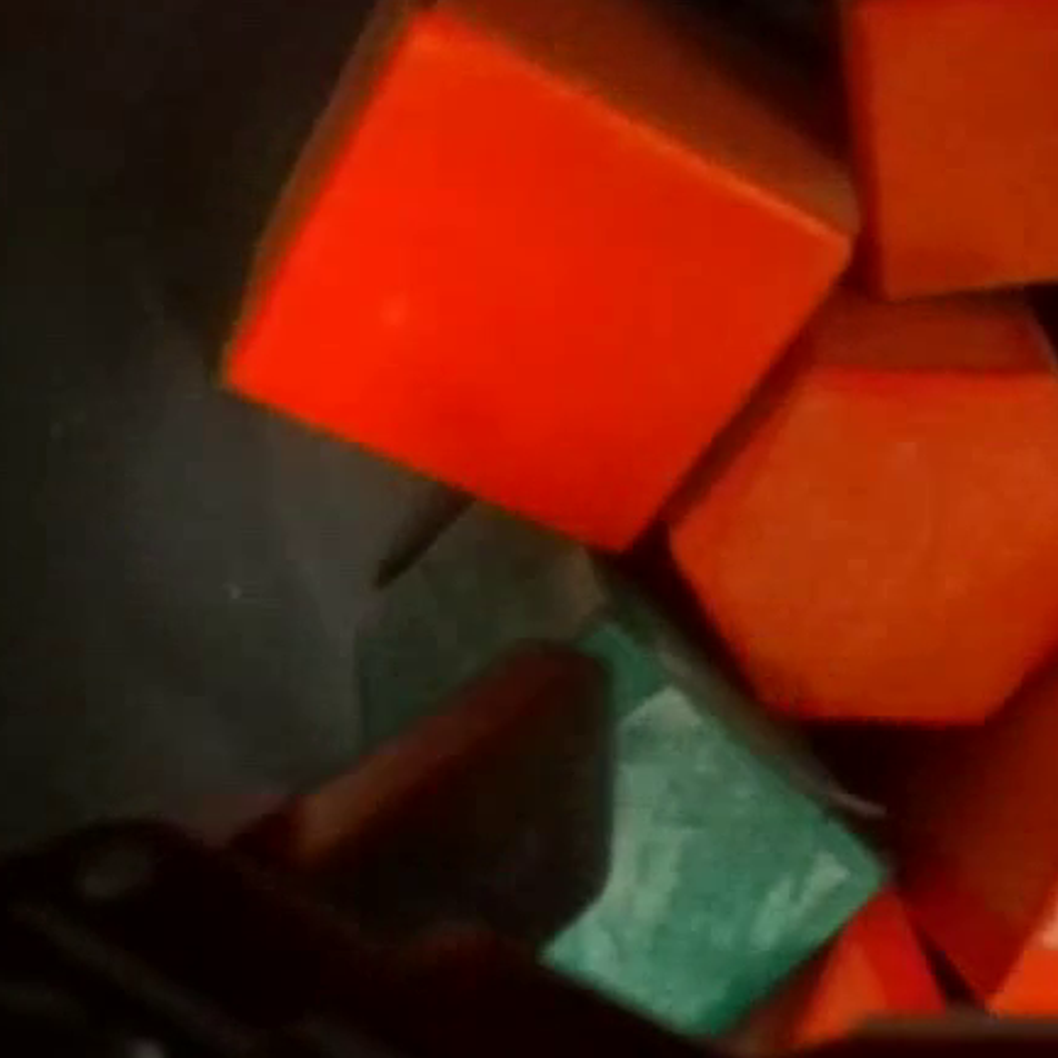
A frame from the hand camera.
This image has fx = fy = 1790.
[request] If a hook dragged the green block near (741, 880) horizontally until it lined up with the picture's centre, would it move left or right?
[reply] Left
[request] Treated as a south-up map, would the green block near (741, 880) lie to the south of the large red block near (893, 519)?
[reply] No
